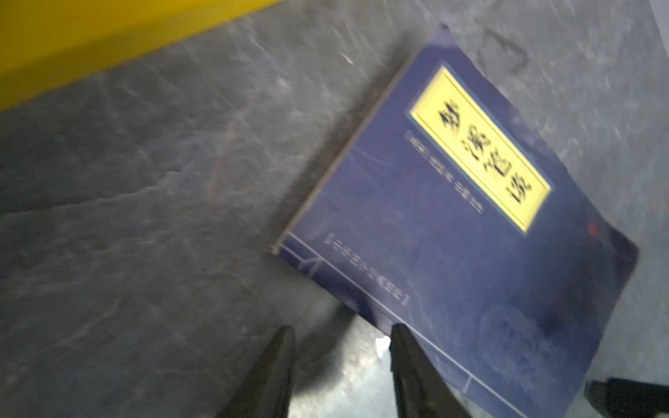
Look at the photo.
Q: If this photo were rotated 90 degrees clockwise, would the navy book end up nearer the bottom or top?
A: bottom
Q: Which side of the navy book do I nudge, right or left, so it ends up closer to the middle of the image?
A: right
